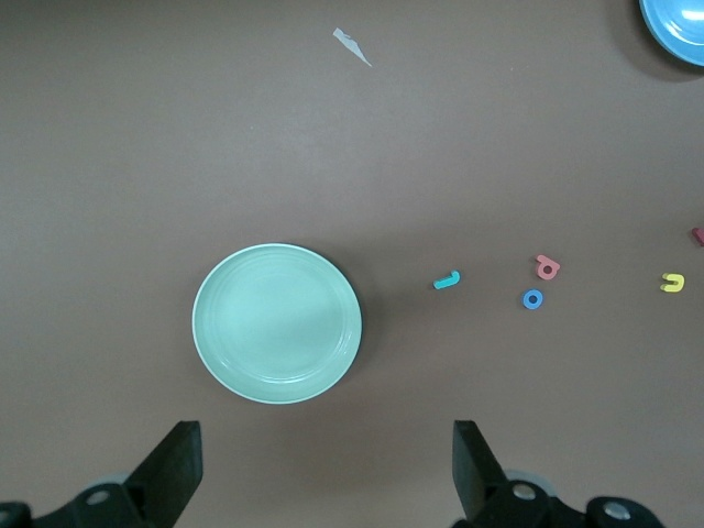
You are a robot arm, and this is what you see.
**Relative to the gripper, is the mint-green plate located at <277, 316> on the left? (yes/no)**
Yes.

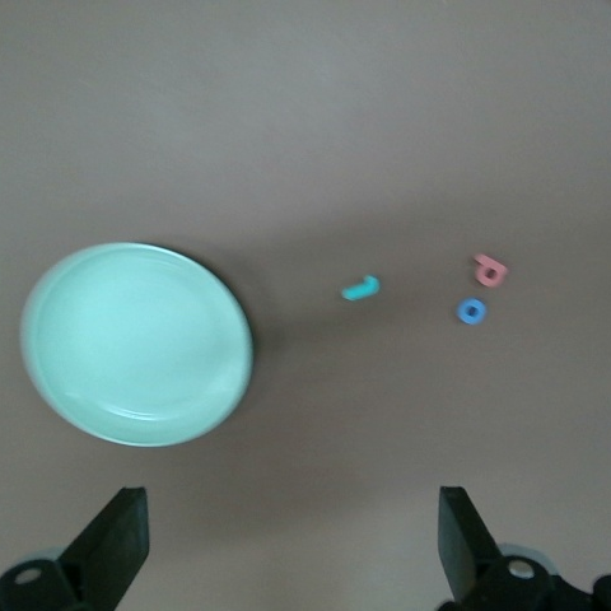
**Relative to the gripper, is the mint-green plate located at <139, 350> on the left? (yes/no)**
Yes.

